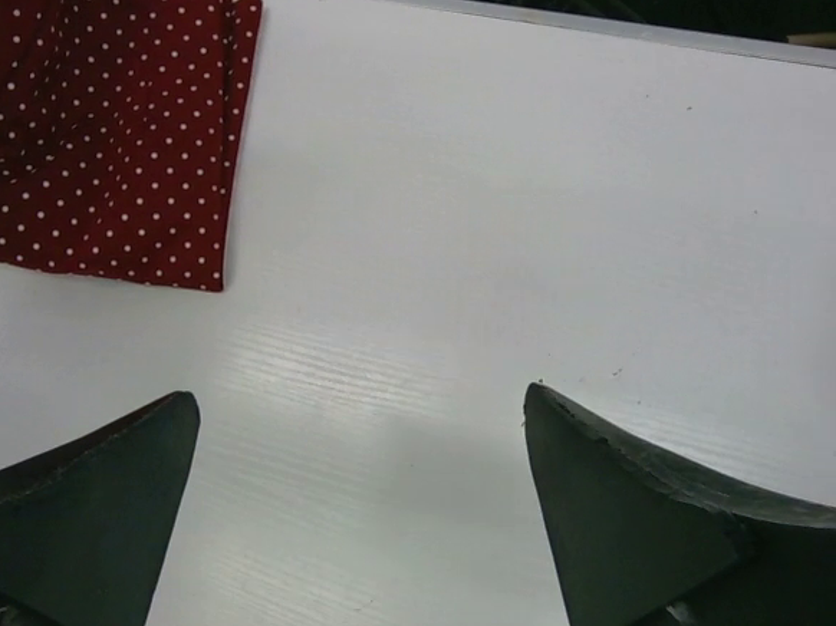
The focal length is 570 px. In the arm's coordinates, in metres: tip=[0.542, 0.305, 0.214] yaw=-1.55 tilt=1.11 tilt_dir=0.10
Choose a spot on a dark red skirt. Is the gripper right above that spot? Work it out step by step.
Dark red skirt: pixel (104, 138)
Where the gripper would land: (422, 433)
Offset right in the image ≈ -0.201 m
Offset up in the image ≈ 0.192 m
Image right, in the arm's axes = (cos(yaw), sin(yaw)) = (cos(-1.55), sin(-1.55)) = (0.021, -1.000)
Image up, in the arm's axes = (-sin(yaw), cos(yaw)) = (1.000, 0.021)
Move = offset right × image right + offset up × image up = -0.201 × (0.021, -1.000) + 0.192 × (1.000, 0.021) = (0.188, 0.205) m
Target = tip + move = (0.542, 0.305) + (0.188, 0.205) = (0.730, 0.510) m
Length of the move = √(0.188² + 0.205²) = 0.278 m
Lined up (within 0.02 m)? 0.278 ≥ 0.02, so no
